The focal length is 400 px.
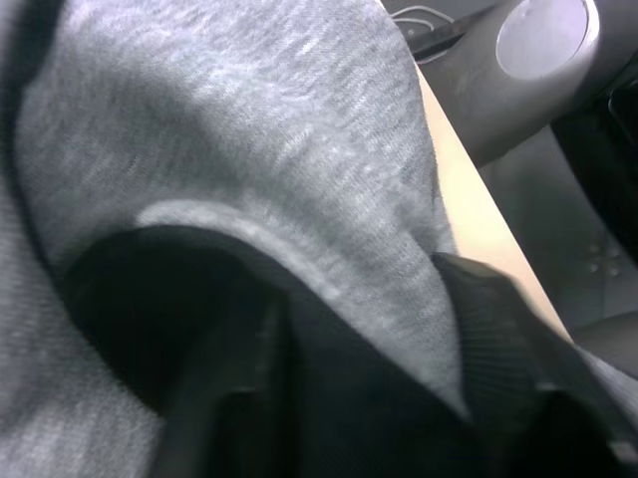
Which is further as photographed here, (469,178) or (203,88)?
(469,178)

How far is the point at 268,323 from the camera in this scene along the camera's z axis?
0.228ft

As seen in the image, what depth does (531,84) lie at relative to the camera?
0.808ft

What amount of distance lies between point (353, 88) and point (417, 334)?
0.059 meters

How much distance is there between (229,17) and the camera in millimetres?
92

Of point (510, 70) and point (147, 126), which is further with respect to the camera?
point (510, 70)

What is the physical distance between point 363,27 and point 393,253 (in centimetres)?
6.0

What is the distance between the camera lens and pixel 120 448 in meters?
0.069

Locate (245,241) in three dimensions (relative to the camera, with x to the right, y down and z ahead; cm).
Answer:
(-1.5, 0.0, 8.0)

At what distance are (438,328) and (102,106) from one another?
83mm

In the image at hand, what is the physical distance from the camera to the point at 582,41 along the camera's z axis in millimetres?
224

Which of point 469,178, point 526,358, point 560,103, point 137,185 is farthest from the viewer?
point 560,103

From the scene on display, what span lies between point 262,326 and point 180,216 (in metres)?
0.030

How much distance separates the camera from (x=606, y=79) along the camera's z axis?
24.2cm

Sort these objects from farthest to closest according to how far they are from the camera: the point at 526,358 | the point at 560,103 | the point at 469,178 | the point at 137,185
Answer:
the point at 560,103
the point at 469,178
the point at 137,185
the point at 526,358

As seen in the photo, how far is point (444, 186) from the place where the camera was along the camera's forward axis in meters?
0.122

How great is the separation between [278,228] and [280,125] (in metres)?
0.021

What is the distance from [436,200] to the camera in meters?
0.107

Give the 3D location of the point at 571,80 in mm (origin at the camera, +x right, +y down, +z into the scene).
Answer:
(154, -98, 237)

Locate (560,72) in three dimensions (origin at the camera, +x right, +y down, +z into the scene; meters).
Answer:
(0.147, -0.102, 0.235)

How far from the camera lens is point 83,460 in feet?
0.214

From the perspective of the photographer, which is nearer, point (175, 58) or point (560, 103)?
point (175, 58)
